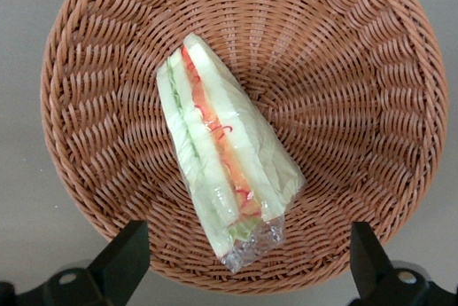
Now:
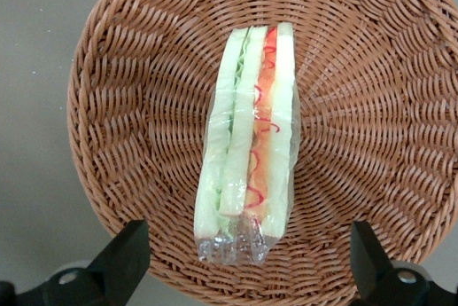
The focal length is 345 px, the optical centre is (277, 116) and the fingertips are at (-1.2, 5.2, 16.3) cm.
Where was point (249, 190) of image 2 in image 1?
[235, 193]
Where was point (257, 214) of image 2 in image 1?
[251, 208]
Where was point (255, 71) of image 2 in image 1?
[189, 94]
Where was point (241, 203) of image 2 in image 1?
[234, 209]
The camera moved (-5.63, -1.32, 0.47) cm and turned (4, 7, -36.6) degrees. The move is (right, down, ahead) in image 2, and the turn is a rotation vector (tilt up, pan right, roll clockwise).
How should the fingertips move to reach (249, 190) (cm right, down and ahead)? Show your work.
Match in image 1: (235, 193)
Lens distortion: small
With the camera's turn undone = (235, 193) rotated by (-4, -7, 36.6) degrees = (146, 164)
Shift in x = 146 − 249 = -103 px
Pixels from centre = 146 − 277 = -131 px
Depth = (focal length × move right − pixels from centre × move ahead) / shift = (345 × (-5.63) − (-131) × 0.47) / (-103) = (-1942.35 − (-61.57)) / (-103) = -1880.78 / (-103) = 18.3 cm
Right of the camera = (x − centre x) × depth / focal length = (249 − 277) × 18.3 / 345 = -1.5 cm
Down from the camera = (y − centre y) × depth / focal length = (190 − 116) × 18.3 / 345 = 3.9 cm
From the fingertips = (right, down, depth) − fingertips = (-1.5, 3.9, 18.3) − (-1.2, 5.2, 16.3) = (-0.3, -1.3, 2.0) cm
Between the fingers? no
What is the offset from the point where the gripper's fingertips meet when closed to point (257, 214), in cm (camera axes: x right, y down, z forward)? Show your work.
Match in image 1: (251, 208)
Lens distortion: small
With the camera's turn undone = (251, 208) rotated by (-4, -7, 36.6) degrees = (150, 187)
Shift in x = 150 − 257 = -107 px
Pixels from centre = 150 − 277 = -127 px
Depth = (focal length × move right − pixels from centre × move ahead) / shift = (345 × (-5.63) − (-127) × 0.47) / (-107) = (-1942.35 − (-59.69)) / (-107) = -1882.66 / (-107) = 17.6 cm
Right of the camera = (x − centre x) × depth / focal length = (257 − 277) × 17.6 / 345 = -1.0 cm
Down from the camera = (y − centre y) × depth / focal length = (214 − 116) × 17.6 / 345 = 5.0 cm
From the fingertips = (right, down, depth) − fingertips = (-1.0, 5.0, 17.6) − (-1.2, 5.2, 16.3) = (0.2, -0.2, 1.3) cm
Between the fingers? maybe
